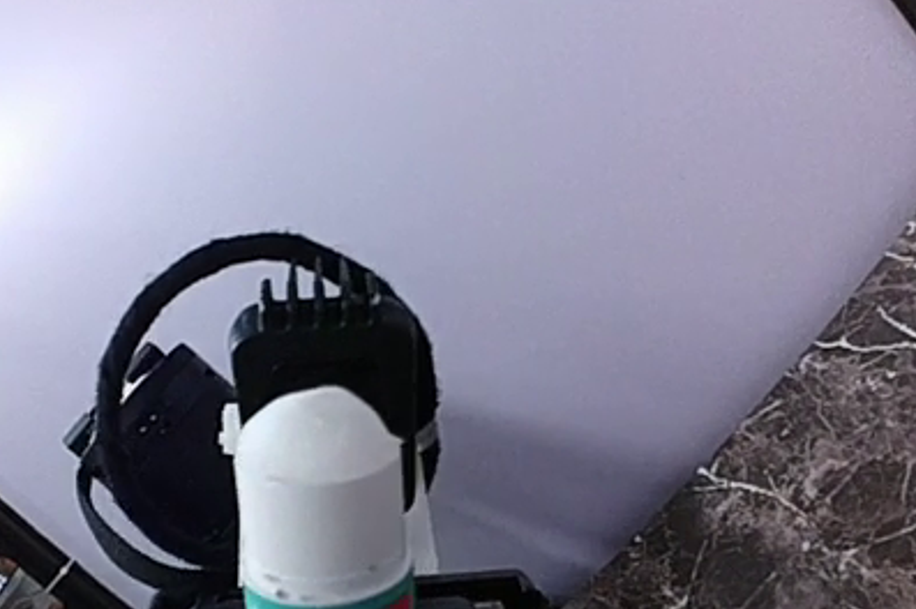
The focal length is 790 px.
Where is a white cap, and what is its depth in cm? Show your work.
Location: (321, 515)
Edge pixels: (314, 391), (326, 603)
Apparent size = √((326 - 314)² + (603 - 391)²) = 212 px
Real size ≈ 2.7 cm
Depth = focal length × real size / apparent size = 790 × 2.7 / 212 = 10.1 cm
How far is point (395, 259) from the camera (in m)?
0.663
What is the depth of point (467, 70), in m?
0.632
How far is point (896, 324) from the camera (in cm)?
57.3
